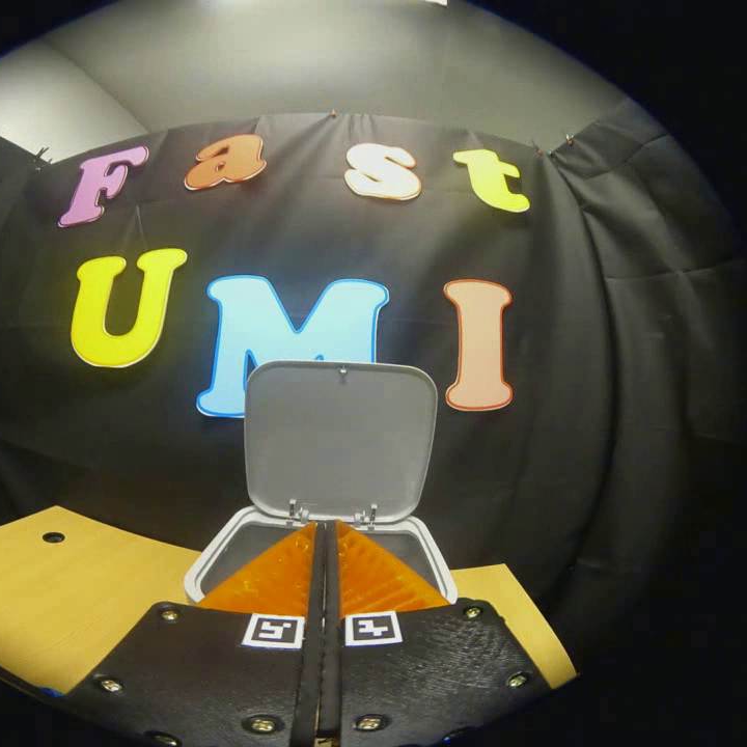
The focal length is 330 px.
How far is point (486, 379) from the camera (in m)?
0.608
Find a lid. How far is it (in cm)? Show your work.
Pixel: (340, 416)
Edge pixels: (245, 437), (430, 446)
Size in pixels = √((430 - 245)² + (446 - 437)²) = 185 px
Real size ≈ 19.4 cm
Distance = focal length · real size / size in pixels = 330 · 19.4 / 185 = 34.6 cm
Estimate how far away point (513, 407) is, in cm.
61.5
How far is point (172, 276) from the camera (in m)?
0.599
